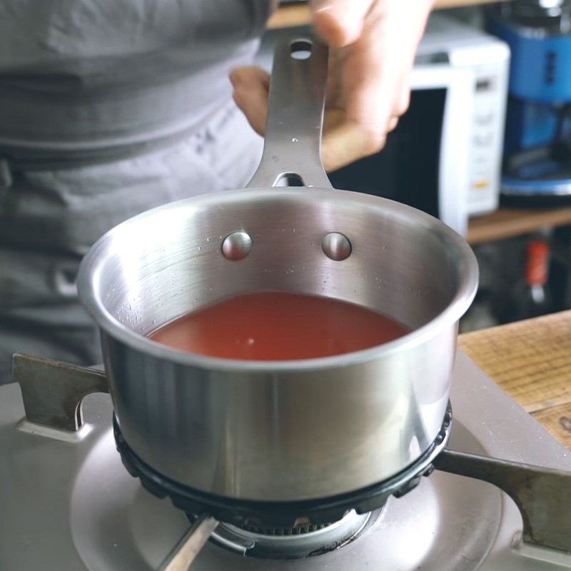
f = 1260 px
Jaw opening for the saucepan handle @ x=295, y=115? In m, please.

0.030 m.

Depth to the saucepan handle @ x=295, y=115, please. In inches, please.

27.6 in.

